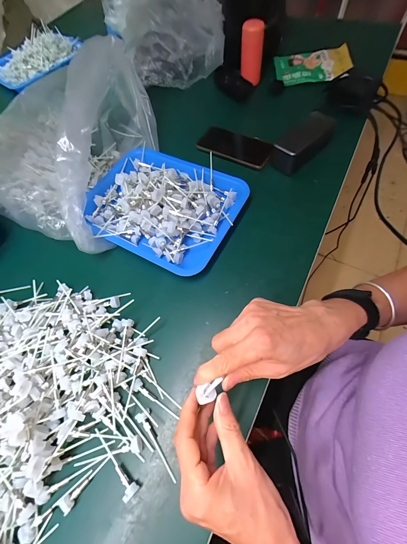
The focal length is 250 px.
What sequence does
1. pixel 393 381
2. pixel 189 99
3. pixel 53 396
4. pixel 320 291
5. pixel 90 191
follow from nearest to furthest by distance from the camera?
pixel 393 381, pixel 53 396, pixel 90 191, pixel 189 99, pixel 320 291

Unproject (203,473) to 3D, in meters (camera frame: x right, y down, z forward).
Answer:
(0.000, 0.160, 0.200)

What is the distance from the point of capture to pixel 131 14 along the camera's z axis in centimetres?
61.4

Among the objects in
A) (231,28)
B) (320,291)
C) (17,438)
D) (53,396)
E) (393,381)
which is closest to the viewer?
(393,381)

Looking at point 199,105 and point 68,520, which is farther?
point 199,105

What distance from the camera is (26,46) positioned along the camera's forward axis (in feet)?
2.561

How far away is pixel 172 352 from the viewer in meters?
0.367

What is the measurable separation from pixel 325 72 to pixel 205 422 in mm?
854

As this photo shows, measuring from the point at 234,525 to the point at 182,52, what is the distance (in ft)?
2.956

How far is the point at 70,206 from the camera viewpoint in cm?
38.9

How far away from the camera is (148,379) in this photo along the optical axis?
34.7 centimetres

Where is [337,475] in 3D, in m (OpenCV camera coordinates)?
(0.161, 0.243, 0.301)

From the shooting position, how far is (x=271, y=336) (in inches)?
8.92

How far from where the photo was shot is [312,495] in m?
0.341

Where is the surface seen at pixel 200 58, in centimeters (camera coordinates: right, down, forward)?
(-0.7, -56.9, 67.2)

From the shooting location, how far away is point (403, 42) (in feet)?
5.884

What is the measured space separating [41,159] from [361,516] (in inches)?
26.60

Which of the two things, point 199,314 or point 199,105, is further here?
point 199,105

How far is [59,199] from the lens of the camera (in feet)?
1.321

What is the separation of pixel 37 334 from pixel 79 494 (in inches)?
8.33

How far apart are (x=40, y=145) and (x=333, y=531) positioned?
0.770m

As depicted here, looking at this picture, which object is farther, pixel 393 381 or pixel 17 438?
pixel 17 438

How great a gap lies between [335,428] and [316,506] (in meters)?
0.110
